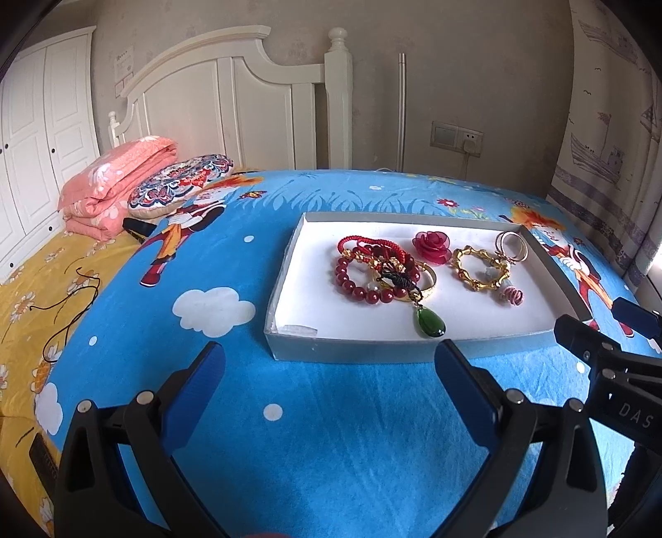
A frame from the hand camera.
Prompt: The point at (x=153, y=131) and the point at (x=133, y=310): which of them is farther from the lens? Reply in plain English.
Response: The farther one is the point at (x=153, y=131).

Prompt: depth of the point at (x=305, y=283)
Reply in plain English.
Response: Approximately 23.2 centimeters.

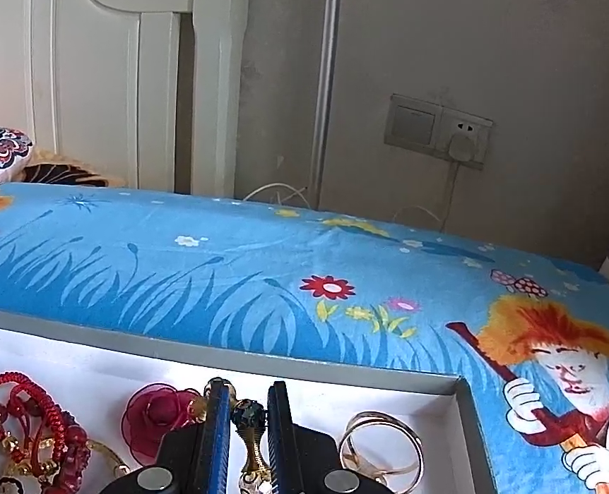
Prompt: The point at (x=191, y=174) and the point at (x=370, y=356): which of them is farther from the lens? Reply in plain English.
Response: The farther one is the point at (x=191, y=174).

Prompt: depth of the point at (x=268, y=320)
Reply in plain English.
Response: Approximately 29.0 centimeters.

